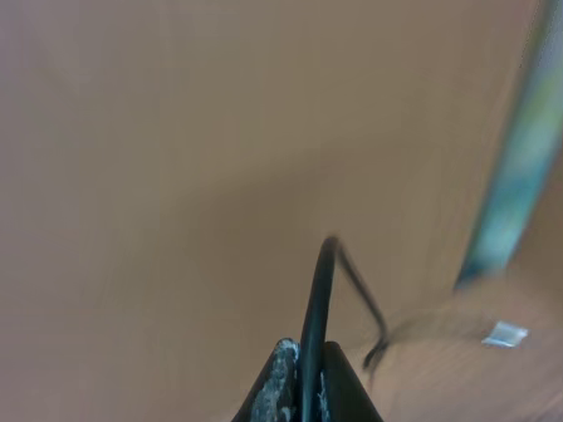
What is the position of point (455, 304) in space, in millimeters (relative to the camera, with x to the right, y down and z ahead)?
(206, 111, 466)

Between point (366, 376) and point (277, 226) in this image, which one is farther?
point (366, 376)

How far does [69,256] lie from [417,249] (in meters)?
0.293

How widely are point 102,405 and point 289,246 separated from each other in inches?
7.02

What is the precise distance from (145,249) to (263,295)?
0.107m

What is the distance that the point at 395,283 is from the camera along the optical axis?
40.3cm

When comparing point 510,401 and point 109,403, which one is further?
point 510,401

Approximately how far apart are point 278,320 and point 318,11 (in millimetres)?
240

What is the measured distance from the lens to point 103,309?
0.859 feet

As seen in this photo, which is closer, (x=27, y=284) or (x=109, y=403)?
(x=27, y=284)

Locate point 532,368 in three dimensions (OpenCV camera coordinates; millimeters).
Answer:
(258, 162, 395)

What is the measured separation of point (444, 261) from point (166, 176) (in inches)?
12.45

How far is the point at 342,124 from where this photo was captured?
0.265 metres

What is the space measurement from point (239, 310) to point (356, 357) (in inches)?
7.23

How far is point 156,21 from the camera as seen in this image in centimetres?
18.8

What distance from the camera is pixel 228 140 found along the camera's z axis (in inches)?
9.25

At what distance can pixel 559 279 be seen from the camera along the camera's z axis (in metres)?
0.393

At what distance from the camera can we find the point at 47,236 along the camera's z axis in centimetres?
22.1

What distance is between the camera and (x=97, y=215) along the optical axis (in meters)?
0.226

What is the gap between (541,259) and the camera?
0.405 meters

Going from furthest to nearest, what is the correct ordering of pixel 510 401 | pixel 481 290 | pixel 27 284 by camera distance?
pixel 481 290
pixel 510 401
pixel 27 284

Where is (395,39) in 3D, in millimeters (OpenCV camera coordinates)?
(70, -106, 246)

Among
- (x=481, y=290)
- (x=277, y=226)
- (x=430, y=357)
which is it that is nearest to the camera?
(x=277, y=226)
